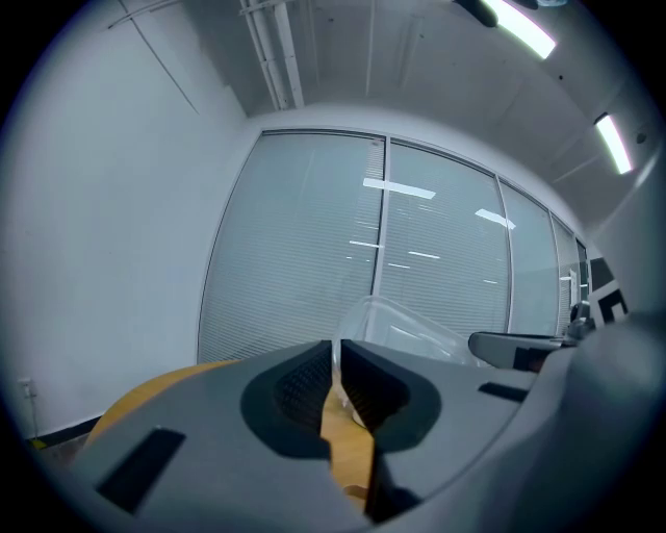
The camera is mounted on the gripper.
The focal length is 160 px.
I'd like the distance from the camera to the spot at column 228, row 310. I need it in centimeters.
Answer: 81.5 centimeters
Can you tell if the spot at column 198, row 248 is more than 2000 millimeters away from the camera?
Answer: nope
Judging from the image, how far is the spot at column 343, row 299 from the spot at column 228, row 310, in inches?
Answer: 27.1 inches
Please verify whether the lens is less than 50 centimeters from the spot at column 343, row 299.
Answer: nope
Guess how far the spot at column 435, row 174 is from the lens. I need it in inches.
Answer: 36.6 inches
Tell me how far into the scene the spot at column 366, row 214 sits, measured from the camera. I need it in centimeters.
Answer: 89.2 centimeters
